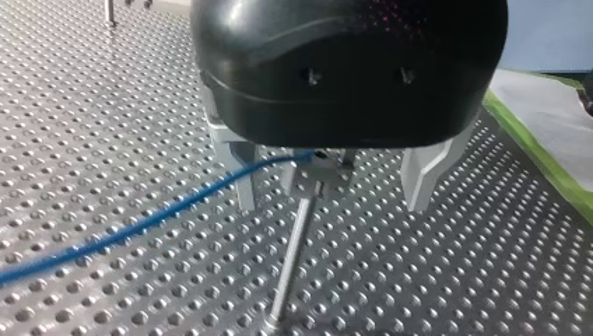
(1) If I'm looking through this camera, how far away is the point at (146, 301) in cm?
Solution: 25.6
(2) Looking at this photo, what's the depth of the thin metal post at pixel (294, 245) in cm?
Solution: 22.6
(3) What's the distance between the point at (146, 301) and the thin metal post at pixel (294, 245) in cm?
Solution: 10.1
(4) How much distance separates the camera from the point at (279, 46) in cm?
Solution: 7.4
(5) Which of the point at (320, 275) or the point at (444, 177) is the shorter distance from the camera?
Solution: point at (320, 275)
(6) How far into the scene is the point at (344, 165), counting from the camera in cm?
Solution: 19.0
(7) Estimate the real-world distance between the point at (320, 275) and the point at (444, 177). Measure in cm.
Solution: 21.1
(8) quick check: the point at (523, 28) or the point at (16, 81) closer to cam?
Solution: point at (16, 81)
